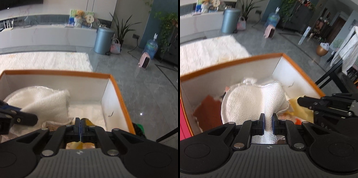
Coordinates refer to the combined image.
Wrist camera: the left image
1. Could you work out the distance between the orange-rimmed box at column 113, row 83 and the spot at column 93, row 19?
about 1.76 m
2. What's the camera's distance to the orange-rimmed box at column 113, row 83?
about 0.28 m
3. Can you tell if the spot at column 90, row 6 is closer to the camera than the spot at column 147, row 87?
nope
